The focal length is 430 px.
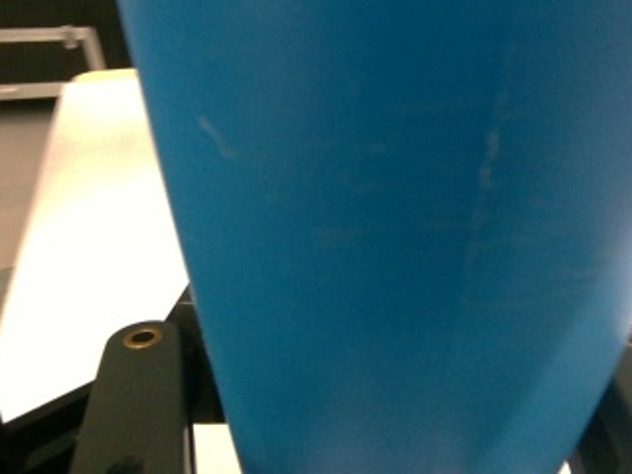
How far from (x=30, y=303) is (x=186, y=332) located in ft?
0.659

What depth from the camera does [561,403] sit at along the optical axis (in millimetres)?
60

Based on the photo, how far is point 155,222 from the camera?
290mm

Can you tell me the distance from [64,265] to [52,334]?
0.053 meters

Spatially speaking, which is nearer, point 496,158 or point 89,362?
point 496,158

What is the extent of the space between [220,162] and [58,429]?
0.059 meters

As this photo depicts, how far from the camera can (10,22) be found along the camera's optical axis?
156.0cm

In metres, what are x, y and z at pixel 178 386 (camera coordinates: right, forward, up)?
(-0.021, 0.065, -0.023)

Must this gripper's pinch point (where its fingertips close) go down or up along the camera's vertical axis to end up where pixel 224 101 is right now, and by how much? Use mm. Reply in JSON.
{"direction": "up", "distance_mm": 18}

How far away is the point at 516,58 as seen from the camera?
32 mm

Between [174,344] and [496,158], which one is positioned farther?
[174,344]

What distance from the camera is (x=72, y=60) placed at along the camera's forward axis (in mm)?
1672

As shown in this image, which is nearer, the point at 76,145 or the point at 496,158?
the point at 496,158

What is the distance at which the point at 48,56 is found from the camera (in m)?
1.647

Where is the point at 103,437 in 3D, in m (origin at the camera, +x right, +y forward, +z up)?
(-0.028, 0.055, -0.026)

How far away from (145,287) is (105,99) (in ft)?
0.905

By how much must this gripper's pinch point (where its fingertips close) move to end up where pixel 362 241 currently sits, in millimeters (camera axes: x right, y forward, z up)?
(-5, -71, 6)

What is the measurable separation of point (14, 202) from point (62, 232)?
131.7 cm

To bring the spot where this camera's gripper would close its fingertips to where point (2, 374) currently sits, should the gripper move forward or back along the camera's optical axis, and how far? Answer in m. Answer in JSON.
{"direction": "forward", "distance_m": 0.088}

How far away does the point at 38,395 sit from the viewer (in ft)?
0.632

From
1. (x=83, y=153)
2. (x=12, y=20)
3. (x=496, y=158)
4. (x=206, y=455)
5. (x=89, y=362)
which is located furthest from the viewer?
(x=12, y=20)

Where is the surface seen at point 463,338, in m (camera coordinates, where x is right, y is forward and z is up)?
(0.017, 0.048, -0.011)

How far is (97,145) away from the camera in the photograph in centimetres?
36.3

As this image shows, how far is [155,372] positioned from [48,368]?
17.4 cm

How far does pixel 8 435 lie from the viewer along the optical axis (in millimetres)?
65

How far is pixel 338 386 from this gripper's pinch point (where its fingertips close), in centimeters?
6.1

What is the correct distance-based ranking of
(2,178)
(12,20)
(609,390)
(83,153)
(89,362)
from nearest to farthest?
(609,390)
(89,362)
(83,153)
(2,178)
(12,20)
